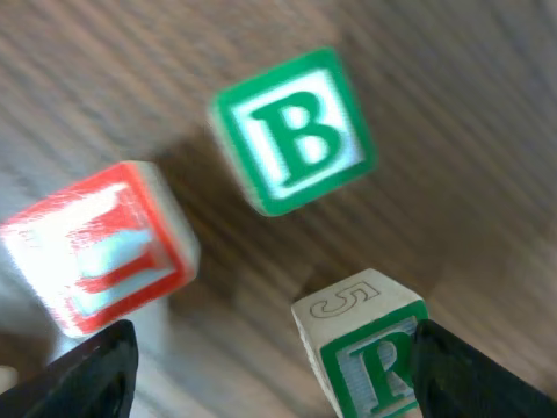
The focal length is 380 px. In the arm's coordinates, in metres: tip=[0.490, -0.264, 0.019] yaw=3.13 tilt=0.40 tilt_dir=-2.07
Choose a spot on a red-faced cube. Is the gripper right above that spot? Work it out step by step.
Red-faced cube: at (101, 243)
Going straight down, the gripper lands at: (253, 309)
Offset right in the picture ≈ -0.037 m
Offset up in the picture ≈ 0.028 m
Picture right, in the arm's axes = (cos(yaw), sin(yaw)) = (cos(3.13), sin(3.13)) = (-1.000, 0.012)
Picture up, in the arm's axes = (-sin(yaw), cos(yaw)) = (-0.012, -1.000)
Move = offset right × picture right + offset up × picture up = -0.037 × (-1.000, 0.012) + 0.028 × (-0.012, -1.000) = (0.037, -0.028) m
Goal = tip + move = (0.490, -0.264) + (0.037, -0.028) = (0.527, -0.292) m
Length of the move = √(0.037² + (-0.028)²) = 0.046 m
Lined up (within 0.02 m)? 0.046 ≥ 0.02, so no
